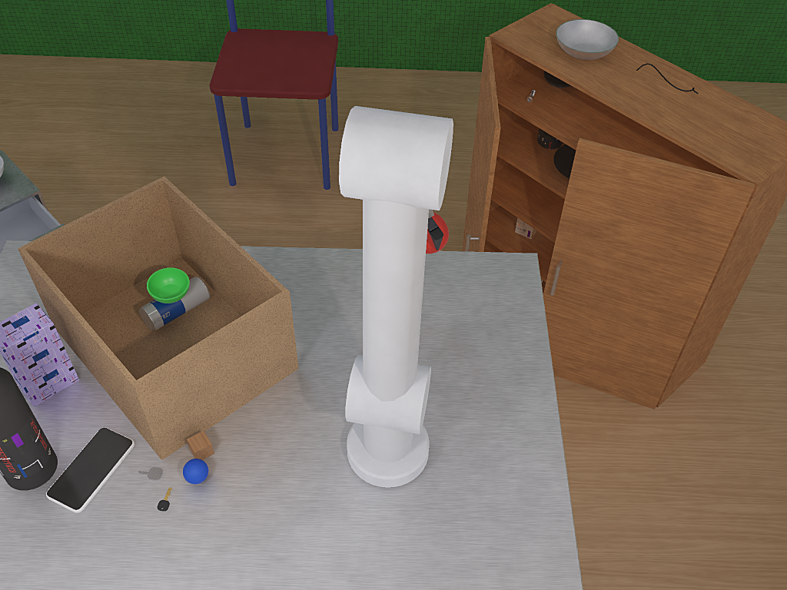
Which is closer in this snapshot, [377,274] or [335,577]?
[377,274]

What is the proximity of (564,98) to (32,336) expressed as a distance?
1.688 m

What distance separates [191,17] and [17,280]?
2.368 metres

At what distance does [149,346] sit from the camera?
5.262 ft

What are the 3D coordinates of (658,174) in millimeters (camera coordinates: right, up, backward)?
(647, 296, -2024)

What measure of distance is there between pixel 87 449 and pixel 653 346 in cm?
164.6

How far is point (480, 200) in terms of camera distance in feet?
7.843

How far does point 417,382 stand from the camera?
4.191 ft

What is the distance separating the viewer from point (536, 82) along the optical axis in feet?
8.317

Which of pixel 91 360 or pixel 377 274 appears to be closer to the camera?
pixel 377 274

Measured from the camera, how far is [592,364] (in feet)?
8.565

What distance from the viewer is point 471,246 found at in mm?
2642

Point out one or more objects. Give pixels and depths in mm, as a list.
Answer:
- box (35, 354): 1440 mm
- bowl (168, 285): 1632 mm

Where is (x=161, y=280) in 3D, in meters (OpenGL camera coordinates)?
(-0.457, 0.029, -1.627)

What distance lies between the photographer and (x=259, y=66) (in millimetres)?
3081

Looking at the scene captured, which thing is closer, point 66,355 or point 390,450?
point 390,450

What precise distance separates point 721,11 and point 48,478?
3.366 m

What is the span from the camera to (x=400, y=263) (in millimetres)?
1066
